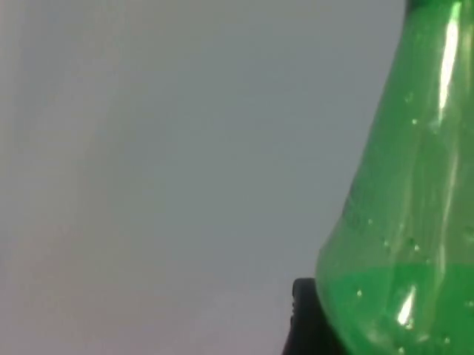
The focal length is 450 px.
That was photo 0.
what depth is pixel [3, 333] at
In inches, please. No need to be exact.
The picture puts pixel [3, 333] at a depth of 12 inches.
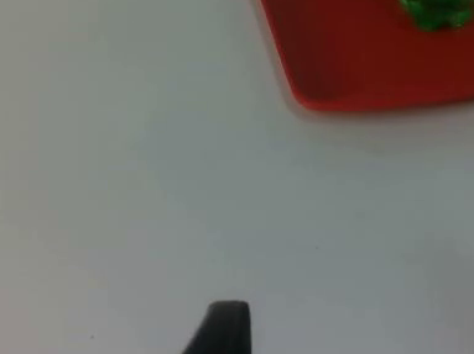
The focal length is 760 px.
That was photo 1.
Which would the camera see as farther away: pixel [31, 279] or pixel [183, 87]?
Comparing pixel [31, 279] with pixel [183, 87], the object at greater depth is pixel [183, 87].
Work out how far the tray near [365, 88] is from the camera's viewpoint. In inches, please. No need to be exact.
The tray near [365, 88] is at a depth of 21 inches.
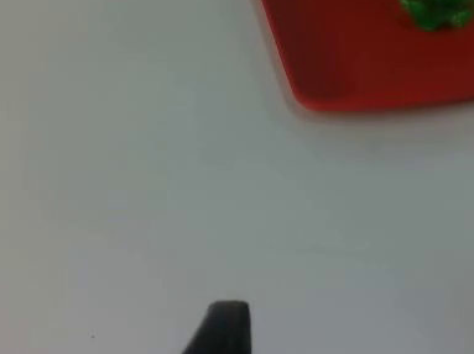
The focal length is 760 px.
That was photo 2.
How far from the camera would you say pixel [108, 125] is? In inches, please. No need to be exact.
The range from the camera to pixel [108, 125] is 21 inches.
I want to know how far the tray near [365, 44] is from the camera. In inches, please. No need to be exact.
The distance between the lens and the tray near [365, 44] is 22 inches.
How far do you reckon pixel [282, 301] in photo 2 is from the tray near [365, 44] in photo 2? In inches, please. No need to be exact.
A straight line from pixel [282, 301] in photo 2 to the tray near [365, 44] in photo 2 would be 9 inches long.
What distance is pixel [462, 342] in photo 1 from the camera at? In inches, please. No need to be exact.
Pixel [462, 342] in photo 1 appears at a camera distance of 16 inches.
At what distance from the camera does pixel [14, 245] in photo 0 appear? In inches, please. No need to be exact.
Relative to the camera, pixel [14, 245] in photo 0 sits at a depth of 11 inches.
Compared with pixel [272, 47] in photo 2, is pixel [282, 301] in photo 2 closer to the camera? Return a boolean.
True
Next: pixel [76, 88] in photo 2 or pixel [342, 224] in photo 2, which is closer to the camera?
Of pixel [76, 88] in photo 2 and pixel [342, 224] in photo 2, the shallower in depth is pixel [342, 224] in photo 2.
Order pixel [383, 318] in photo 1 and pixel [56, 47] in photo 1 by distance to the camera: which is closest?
The nearer to the camera, of pixel [383, 318] in photo 1 and pixel [56, 47] in photo 1, is pixel [383, 318] in photo 1.
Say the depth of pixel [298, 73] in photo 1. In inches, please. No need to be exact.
Relative to the camera, pixel [298, 73] in photo 1 sits at a depth of 21 inches.
